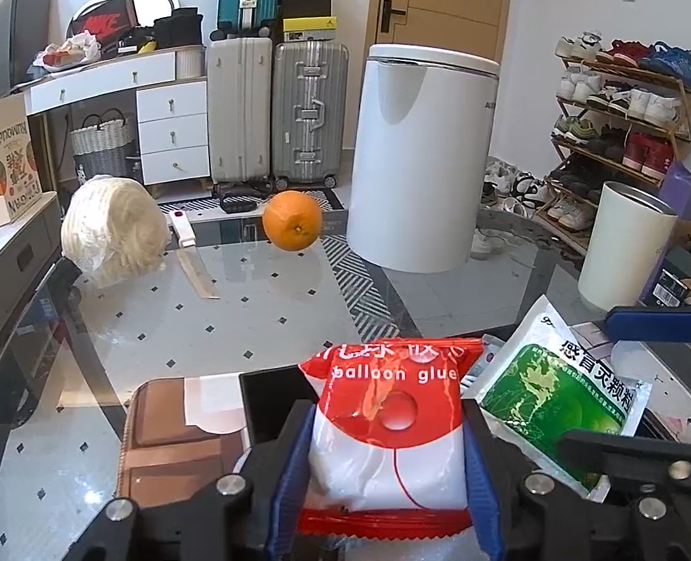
Question: distance camera point (350, 228)
Answer: 42.8 cm

Question: what's the real distance point (686, 484) to point (350, 228)
Answer: 39.0 cm

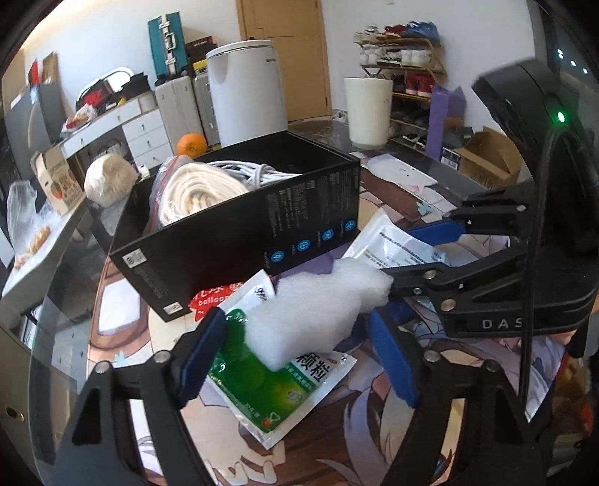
Question: distance camera point (377, 227)
Answer: 17.4 cm

Question: what's the real distance point (156, 365) to point (377, 227)
Answer: 16.9 cm

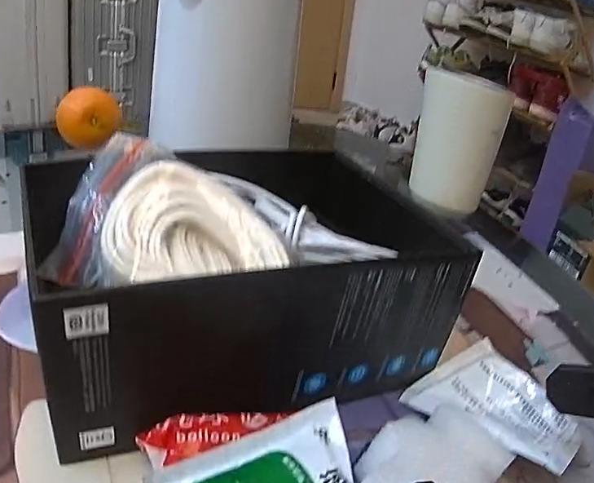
Question: distance camera point (94, 460)
Answer: 15.7 cm

Question: what's the real distance point (499, 6) to point (585, 399)
Answer: 178.7 cm

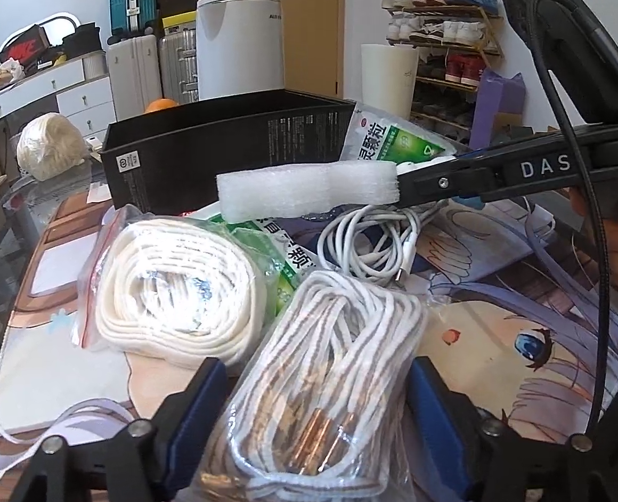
Question: distance camera point (83, 393)
Answer: 11.1 cm

Question: what's the real distance point (349, 132) to point (419, 104)
Answer: 179.5 cm

